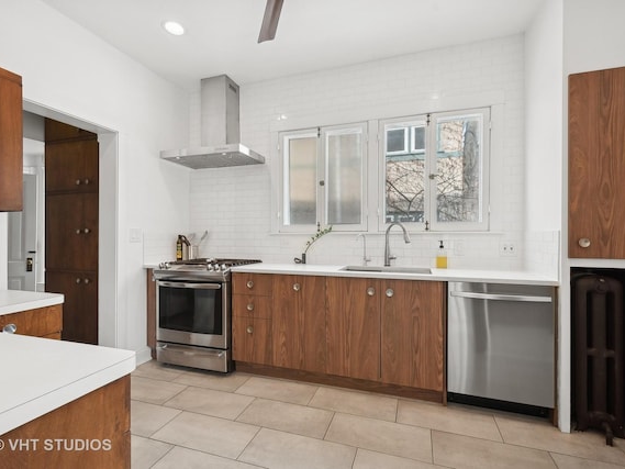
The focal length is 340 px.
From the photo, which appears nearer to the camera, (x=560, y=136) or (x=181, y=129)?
(x=560, y=136)

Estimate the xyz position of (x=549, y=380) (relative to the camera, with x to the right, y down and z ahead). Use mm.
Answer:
(1509, 930, 2196)

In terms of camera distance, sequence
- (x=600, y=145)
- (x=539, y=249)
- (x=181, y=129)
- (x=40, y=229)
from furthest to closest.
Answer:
(x=40, y=229)
(x=181, y=129)
(x=539, y=249)
(x=600, y=145)

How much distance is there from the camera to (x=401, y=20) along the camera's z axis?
2.67 metres

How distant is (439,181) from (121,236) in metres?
2.92

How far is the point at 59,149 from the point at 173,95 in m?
1.27

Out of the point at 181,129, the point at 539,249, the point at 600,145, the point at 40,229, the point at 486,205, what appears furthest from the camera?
the point at 40,229

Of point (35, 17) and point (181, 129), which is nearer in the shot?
point (35, 17)

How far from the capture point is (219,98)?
3522 millimetres

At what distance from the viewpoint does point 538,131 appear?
2537mm

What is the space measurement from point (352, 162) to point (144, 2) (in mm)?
2097

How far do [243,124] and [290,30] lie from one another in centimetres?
121

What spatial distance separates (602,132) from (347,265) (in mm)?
2066

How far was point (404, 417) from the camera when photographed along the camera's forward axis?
2289 millimetres

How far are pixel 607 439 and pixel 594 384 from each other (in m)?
0.29

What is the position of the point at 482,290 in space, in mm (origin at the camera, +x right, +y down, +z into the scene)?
(1150, 379, 2324)

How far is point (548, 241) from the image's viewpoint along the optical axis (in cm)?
231

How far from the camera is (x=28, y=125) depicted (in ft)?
11.0

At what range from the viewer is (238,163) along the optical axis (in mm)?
3576

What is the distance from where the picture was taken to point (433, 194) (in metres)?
3.12

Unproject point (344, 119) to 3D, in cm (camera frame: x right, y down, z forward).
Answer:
(31, -113, 335)

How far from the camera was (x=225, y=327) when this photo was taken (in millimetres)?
2938

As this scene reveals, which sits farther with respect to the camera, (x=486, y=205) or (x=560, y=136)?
(x=486, y=205)
